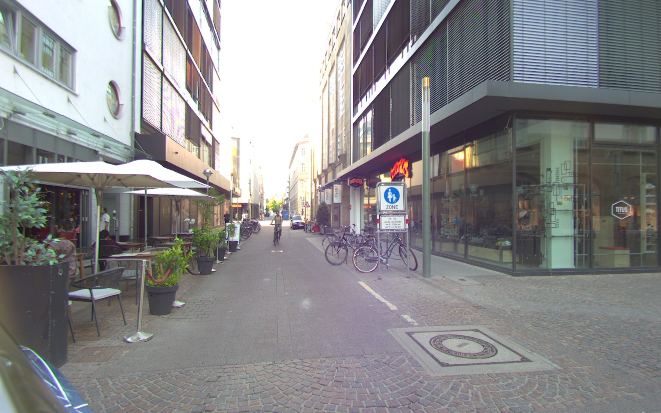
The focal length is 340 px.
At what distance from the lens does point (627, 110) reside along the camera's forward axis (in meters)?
8.21

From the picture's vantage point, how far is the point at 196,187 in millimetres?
10393

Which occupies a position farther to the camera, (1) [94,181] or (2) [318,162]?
(2) [318,162]

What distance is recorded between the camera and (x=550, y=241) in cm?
858

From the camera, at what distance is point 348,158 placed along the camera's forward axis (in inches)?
1029

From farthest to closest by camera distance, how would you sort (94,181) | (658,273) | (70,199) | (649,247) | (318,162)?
1. (318,162)
2. (70,199)
3. (649,247)
4. (658,273)
5. (94,181)

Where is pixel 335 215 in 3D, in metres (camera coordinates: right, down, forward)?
(0.91, 0.92, 31.41)

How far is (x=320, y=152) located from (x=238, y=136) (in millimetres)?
31954

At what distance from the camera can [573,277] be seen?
302 inches

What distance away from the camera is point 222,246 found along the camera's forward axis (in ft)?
37.8

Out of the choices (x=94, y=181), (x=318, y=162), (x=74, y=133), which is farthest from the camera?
(x=318, y=162)

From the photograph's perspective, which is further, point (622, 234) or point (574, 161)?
point (622, 234)

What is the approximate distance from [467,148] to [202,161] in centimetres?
2086

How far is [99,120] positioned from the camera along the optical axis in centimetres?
1121

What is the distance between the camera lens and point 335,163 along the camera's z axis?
31.6m

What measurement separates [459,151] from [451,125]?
3708 millimetres

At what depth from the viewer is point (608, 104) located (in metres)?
7.78

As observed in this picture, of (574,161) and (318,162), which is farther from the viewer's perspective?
(318,162)

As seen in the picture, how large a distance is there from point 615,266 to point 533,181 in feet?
37.6

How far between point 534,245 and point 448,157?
5.93 metres

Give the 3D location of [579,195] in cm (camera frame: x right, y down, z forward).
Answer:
(623, -23, 841)

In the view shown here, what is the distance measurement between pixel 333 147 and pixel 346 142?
694 centimetres

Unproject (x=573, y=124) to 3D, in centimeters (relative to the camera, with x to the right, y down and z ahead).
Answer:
(630, -199, 872)
